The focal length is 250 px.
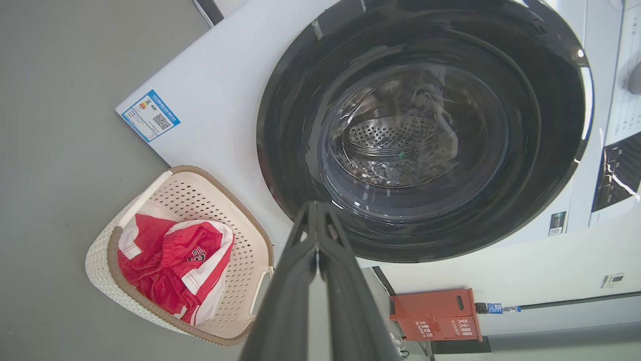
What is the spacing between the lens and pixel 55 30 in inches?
16.46

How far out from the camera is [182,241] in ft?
1.404

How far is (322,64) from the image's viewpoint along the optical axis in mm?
324

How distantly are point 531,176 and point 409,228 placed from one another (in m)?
0.222

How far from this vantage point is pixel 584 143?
1.001ft

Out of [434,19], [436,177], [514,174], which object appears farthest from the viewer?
[436,177]

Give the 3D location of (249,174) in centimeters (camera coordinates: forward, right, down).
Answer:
(49.9, -14.1, 0.3)

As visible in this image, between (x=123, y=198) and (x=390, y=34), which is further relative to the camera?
(x=123, y=198)

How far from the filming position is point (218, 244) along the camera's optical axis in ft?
1.663

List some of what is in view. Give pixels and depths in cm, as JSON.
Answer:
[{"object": "basket", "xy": [235, 281], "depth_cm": 52.6}, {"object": "red box", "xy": [435, 313], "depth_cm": 134.9}]

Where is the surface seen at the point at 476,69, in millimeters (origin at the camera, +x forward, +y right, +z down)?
(315, 209, -135)

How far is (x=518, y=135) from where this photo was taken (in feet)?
1.128

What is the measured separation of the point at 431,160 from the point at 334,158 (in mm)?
180

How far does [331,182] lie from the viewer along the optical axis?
1.549ft

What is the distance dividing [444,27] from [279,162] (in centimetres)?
30.4

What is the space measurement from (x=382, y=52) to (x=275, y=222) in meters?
0.426

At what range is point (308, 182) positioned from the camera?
456mm
